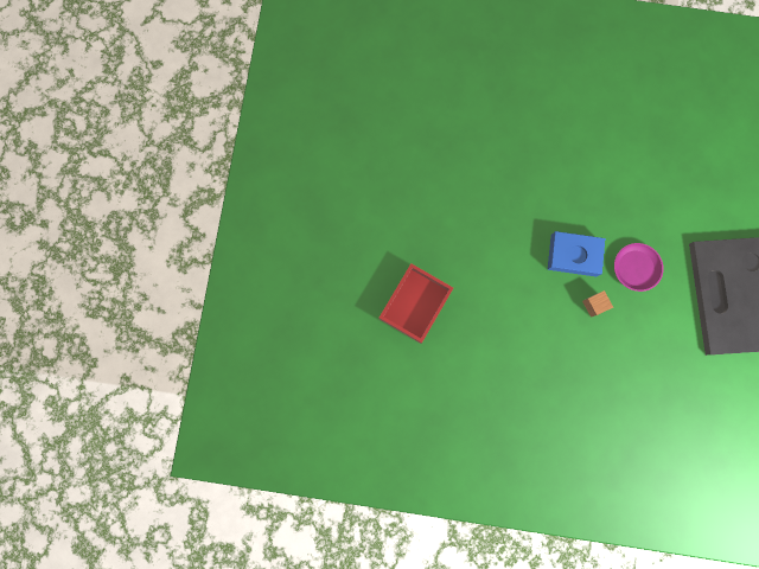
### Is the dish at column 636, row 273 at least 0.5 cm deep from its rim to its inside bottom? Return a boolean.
True

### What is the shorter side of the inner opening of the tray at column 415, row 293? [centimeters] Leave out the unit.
5.6

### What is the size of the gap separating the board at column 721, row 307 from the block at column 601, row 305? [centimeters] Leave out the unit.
12.2

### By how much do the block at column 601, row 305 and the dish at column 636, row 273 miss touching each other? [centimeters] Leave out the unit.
3.0

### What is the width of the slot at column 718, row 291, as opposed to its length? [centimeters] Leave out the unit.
2.1

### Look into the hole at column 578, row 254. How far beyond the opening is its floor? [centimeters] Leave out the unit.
0.6

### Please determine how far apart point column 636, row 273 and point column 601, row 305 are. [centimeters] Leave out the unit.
7.5

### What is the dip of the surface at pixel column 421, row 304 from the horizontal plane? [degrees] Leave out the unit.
0

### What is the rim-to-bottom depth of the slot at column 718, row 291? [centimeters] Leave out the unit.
0.9

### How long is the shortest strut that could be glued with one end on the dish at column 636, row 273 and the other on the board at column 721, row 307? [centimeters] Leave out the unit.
4.3

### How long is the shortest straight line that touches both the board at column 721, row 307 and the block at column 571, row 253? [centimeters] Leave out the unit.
12.0

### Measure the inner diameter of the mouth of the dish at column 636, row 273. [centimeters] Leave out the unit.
6.1

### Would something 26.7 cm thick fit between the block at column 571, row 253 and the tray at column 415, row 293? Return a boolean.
False

